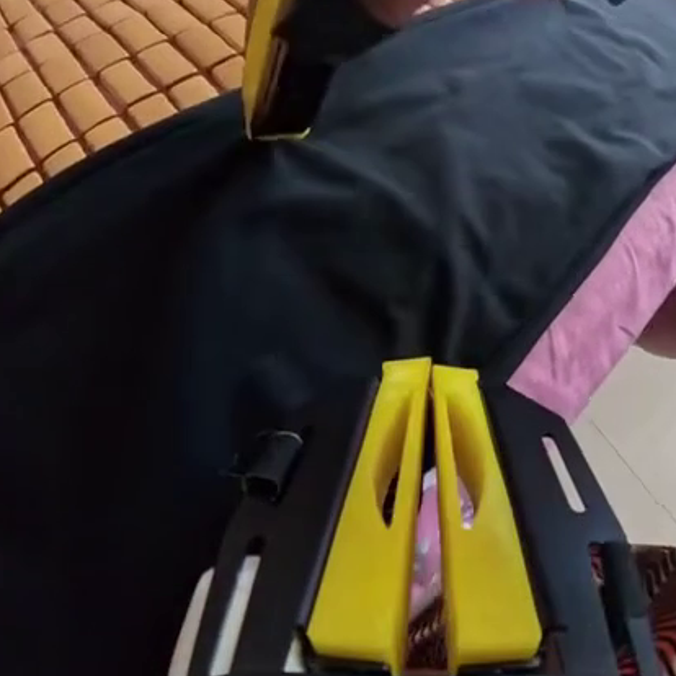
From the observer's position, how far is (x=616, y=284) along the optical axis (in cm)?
22.9

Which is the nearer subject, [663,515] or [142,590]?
[142,590]

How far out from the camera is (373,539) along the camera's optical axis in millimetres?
74

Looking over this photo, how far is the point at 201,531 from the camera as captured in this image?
152 millimetres

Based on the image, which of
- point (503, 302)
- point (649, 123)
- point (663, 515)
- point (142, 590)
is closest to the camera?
point (142, 590)

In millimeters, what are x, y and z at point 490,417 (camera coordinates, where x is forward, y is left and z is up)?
(98, -34, -18)

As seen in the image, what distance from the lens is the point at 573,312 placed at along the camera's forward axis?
0.705 feet

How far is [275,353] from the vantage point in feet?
0.567

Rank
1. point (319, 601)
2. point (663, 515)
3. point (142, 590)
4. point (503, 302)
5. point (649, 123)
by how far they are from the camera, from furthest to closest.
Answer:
1. point (663, 515)
2. point (649, 123)
3. point (503, 302)
4. point (142, 590)
5. point (319, 601)

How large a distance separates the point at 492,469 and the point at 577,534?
22 millimetres

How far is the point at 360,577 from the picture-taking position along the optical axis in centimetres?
6.8

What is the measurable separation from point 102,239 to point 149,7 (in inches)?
7.63

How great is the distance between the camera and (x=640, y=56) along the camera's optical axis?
29.9cm

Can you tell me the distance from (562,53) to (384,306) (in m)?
0.258

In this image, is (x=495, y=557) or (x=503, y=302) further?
(x=503, y=302)

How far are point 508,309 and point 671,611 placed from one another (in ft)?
1.073

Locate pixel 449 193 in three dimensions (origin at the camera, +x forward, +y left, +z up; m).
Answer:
(0.207, -0.051, 0.069)

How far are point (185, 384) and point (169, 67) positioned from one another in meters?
0.187

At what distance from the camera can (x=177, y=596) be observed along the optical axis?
0.474ft

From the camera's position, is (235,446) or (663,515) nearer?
(235,446)

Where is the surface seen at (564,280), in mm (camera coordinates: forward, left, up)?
(203, -108, 29)

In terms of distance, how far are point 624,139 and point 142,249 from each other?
28.8 cm

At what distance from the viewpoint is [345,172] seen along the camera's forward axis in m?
0.204
